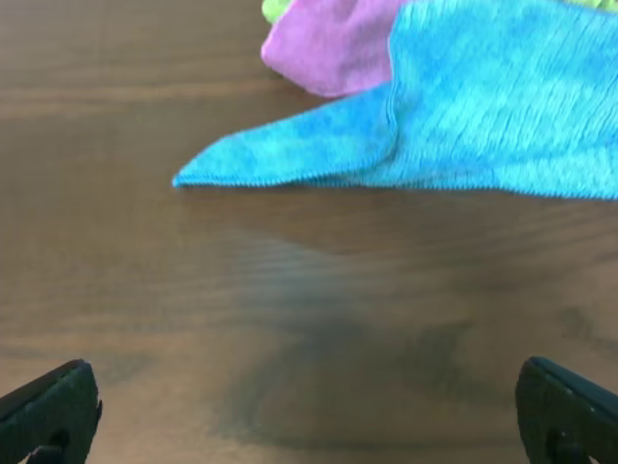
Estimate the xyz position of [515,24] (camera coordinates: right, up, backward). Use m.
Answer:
(0.128, 0.128, -0.270)

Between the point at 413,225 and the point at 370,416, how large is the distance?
0.105 m

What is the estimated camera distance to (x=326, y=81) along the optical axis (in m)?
0.292

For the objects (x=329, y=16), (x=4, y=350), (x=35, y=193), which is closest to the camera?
(x=4, y=350)

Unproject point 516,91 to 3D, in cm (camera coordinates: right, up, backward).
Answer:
(12.9, 8.7, -27.0)

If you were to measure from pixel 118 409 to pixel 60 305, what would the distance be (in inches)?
2.62

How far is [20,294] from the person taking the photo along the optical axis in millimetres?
228

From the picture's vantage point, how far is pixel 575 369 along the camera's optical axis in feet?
0.668

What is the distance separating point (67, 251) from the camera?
0.792ft

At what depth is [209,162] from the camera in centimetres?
25.0

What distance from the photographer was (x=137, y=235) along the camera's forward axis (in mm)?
247

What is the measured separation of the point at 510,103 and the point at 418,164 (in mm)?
77

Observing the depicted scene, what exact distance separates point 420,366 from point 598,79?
8.21 inches

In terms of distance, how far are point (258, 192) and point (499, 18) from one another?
7.12 inches

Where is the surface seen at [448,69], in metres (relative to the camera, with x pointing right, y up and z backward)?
(0.084, 0.098, -0.262)

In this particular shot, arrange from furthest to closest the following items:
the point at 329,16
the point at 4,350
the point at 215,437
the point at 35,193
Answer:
1. the point at 329,16
2. the point at 35,193
3. the point at 4,350
4. the point at 215,437

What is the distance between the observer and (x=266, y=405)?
198mm

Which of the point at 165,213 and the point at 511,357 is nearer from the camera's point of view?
the point at 511,357

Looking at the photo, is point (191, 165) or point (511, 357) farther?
point (191, 165)

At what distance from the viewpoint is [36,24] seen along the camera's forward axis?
356mm

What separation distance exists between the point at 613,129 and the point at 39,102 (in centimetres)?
37.6

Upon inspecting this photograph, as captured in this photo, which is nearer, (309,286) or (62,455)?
(62,455)

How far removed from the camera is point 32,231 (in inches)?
9.79
